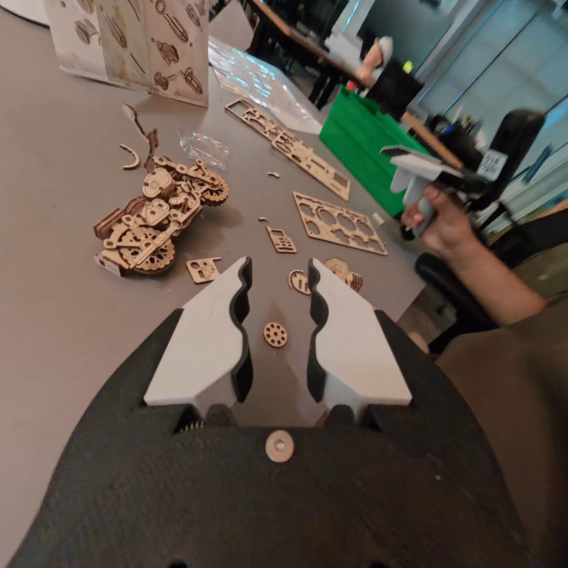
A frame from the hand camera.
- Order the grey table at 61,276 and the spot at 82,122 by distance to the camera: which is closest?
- the grey table at 61,276
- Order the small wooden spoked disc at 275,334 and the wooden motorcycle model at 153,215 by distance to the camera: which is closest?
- the wooden motorcycle model
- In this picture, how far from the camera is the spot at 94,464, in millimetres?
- approximately 51 millimetres
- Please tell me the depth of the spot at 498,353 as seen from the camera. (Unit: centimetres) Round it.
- approximately 26 centimetres
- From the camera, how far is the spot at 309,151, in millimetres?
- approximately 468 millimetres
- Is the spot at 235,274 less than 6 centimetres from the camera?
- nope
